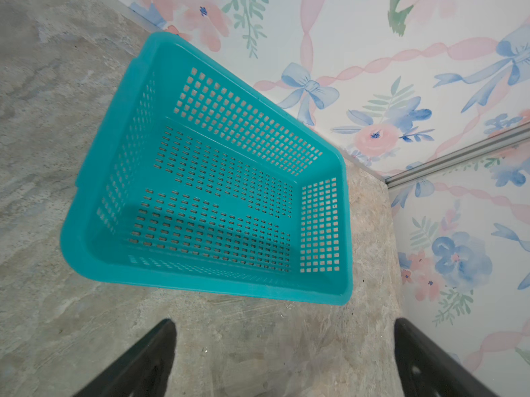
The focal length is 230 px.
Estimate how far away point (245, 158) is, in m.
0.41
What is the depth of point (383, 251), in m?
0.66
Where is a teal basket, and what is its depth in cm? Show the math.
Pixel: (211, 206)
Endpoints: (88, 152), (345, 178)
Apparent span = sqrt((345 - 88)**2 + (178 - 152)**2) = 258 px
Actual span ~ 36.3 cm
Distance = focal length * actual span / apparent span = 230 * 36.3 / 258 = 32.4 cm
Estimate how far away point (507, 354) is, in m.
0.52
